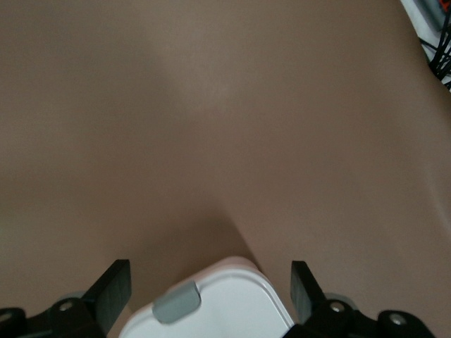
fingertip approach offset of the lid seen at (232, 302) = 18.3 cm
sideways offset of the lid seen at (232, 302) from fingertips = Right 1.7 cm
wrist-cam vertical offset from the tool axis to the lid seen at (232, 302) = Down 12.6 cm
